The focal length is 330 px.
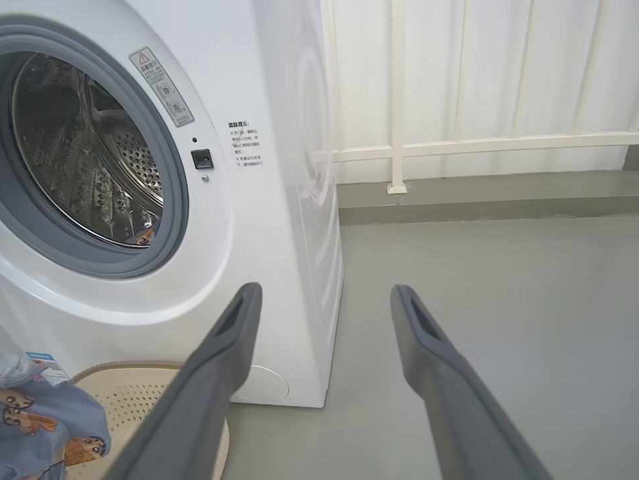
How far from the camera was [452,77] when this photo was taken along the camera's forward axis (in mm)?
933

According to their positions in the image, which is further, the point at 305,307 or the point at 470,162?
the point at 470,162

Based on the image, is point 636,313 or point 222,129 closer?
point 222,129

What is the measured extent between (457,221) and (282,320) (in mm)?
766

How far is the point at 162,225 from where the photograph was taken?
1.354 ft

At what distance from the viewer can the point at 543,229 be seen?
35.84 inches

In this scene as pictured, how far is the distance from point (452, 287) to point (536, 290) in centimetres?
17.2

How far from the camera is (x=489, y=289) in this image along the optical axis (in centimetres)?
73.7

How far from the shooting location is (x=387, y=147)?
3.403 feet

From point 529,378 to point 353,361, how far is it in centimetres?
29.8

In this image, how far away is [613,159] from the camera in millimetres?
1039

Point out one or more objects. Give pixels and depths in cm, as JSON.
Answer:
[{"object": "white railing", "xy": [481, 145], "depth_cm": 101.4}]

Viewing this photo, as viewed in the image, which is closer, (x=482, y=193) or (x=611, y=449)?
(x=611, y=449)

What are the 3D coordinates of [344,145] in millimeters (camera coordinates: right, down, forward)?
(83, -309, 1071)

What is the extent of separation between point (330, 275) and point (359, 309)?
162 millimetres

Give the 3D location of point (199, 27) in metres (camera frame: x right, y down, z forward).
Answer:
(-0.106, -0.187, 0.281)

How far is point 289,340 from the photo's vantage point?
0.46 meters

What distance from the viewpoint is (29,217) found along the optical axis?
1.543ft
